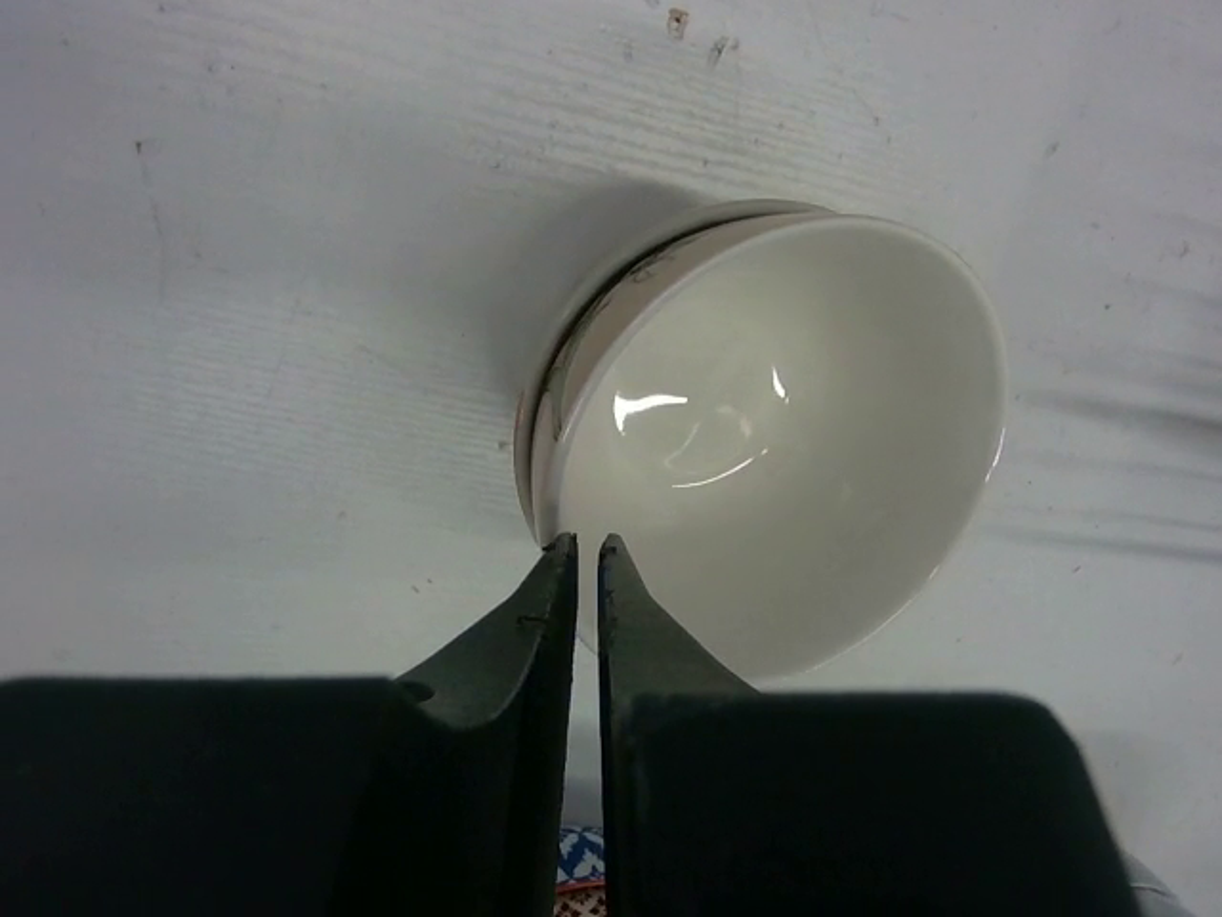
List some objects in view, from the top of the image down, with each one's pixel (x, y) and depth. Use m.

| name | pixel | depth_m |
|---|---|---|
| white ceramic bowl | [787, 425] | 0.231 |
| blue and red patterned object | [581, 864] | 0.264 |

